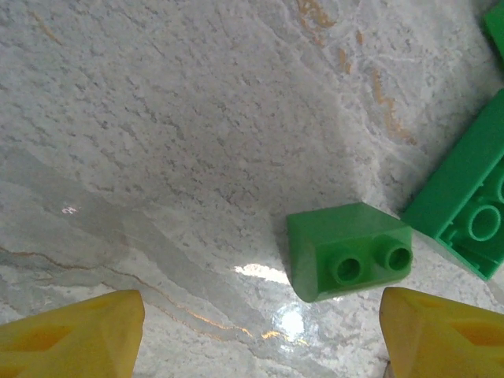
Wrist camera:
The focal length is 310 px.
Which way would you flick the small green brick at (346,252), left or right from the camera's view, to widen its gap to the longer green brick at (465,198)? left
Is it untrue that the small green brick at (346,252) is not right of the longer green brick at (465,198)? no
